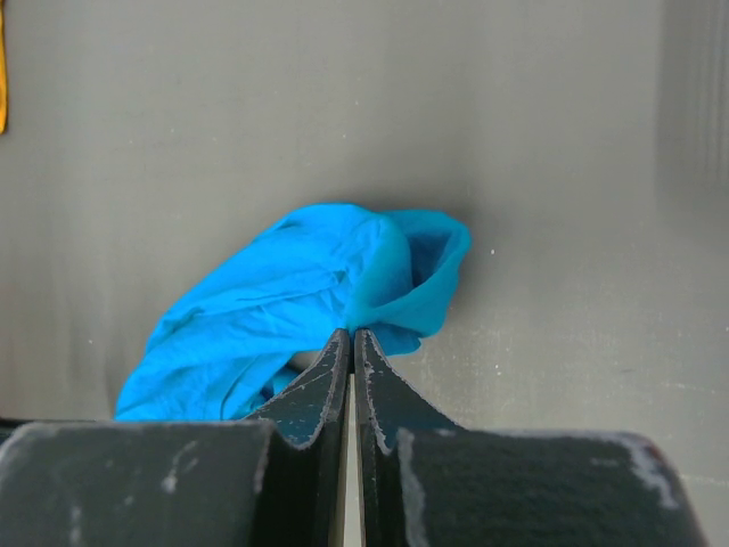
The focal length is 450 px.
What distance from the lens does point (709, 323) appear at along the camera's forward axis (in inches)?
10.84

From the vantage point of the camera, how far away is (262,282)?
1.171 ft

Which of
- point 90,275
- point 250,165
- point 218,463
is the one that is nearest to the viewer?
point 218,463

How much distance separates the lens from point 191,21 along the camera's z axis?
16.61 inches

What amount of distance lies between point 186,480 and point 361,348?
92 millimetres

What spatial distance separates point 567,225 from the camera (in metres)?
0.304

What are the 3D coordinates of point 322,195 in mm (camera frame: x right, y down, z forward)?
(-35, -69, 375)

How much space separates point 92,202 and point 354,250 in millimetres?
338

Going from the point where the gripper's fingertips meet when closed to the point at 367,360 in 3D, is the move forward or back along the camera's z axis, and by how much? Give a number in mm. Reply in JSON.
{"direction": "back", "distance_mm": 39}

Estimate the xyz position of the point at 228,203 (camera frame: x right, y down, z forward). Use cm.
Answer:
(-12.6, -6.8, 41.3)

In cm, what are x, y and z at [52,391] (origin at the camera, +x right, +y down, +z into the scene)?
(-37.0, 13.6, 52.4)

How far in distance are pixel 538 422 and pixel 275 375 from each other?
0.679 ft

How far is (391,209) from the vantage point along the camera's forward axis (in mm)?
351

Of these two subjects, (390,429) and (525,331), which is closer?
(390,429)

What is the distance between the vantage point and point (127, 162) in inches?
18.17

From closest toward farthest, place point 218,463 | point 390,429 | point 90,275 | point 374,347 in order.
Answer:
point 218,463, point 390,429, point 374,347, point 90,275

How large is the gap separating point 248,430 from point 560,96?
1.092ft

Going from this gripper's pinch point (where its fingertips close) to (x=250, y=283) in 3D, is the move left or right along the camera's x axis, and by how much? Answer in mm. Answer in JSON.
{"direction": "left", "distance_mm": 88}

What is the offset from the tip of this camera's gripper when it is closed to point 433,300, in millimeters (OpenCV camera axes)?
(46, -6, 125)

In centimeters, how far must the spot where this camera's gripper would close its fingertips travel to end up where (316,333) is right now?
19.5

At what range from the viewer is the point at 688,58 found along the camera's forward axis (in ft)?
0.899

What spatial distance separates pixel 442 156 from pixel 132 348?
0.371 meters

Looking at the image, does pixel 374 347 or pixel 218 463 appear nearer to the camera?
pixel 218 463

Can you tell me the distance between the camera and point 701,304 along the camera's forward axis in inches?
10.90

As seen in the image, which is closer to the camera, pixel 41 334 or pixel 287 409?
pixel 287 409

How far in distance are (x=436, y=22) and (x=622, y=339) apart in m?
0.263

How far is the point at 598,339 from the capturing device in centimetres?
29.9
